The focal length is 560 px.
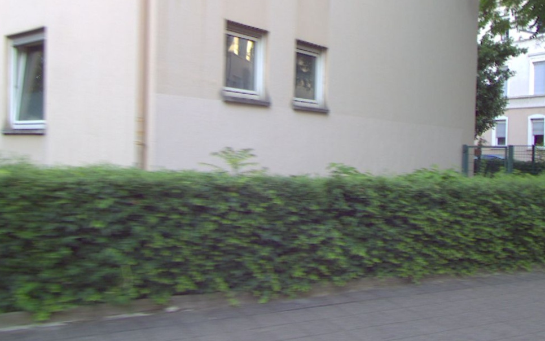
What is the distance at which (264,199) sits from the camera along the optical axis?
5285 mm

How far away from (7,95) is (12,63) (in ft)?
1.68

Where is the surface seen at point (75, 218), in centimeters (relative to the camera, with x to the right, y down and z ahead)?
(-161, 37, 450)

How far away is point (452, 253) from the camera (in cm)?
653

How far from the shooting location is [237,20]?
7.99m

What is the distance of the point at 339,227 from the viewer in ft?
19.2

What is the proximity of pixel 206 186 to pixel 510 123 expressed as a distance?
119 feet

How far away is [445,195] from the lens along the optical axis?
639 cm

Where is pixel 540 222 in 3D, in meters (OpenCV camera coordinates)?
(3.38, 0.63, 7.17)

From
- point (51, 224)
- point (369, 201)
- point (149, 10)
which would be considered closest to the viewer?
point (51, 224)

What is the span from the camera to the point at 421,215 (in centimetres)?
619

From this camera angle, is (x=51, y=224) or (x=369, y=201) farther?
(x=369, y=201)

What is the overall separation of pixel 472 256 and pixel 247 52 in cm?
428

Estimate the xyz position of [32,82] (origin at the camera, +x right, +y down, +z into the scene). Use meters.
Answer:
(-4.39, -1.54, 9.98)

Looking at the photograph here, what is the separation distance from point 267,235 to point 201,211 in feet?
2.47

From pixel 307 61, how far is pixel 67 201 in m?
6.03

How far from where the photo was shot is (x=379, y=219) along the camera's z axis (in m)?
6.02

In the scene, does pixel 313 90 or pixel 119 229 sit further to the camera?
pixel 313 90

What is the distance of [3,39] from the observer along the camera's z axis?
29.9ft

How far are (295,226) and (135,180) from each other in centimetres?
165

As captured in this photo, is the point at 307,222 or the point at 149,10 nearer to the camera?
the point at 307,222

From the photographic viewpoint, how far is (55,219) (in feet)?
14.3

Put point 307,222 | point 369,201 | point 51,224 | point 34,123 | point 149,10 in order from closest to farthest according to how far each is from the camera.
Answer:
point 51,224 → point 307,222 → point 369,201 → point 149,10 → point 34,123
